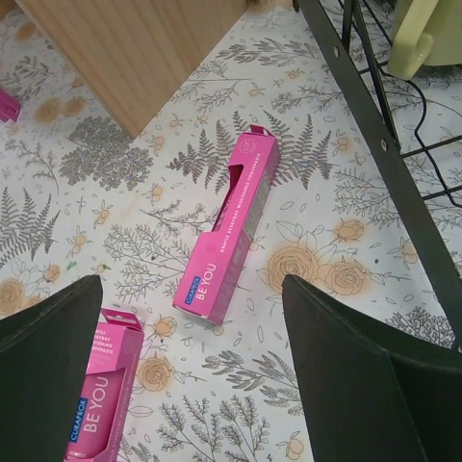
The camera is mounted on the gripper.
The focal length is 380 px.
The left-right offset of the yellow-green mug @ [438, 33] with respect to the end effector is 17.7 cm right.
Only counting the approach direction, the yellow-green mug @ [438, 33] is forward of the fingertip plane by 20.4 cm.
Measured from the fingertips, the pink toothpaste carton @ [98, 425] is 20.3 cm away.
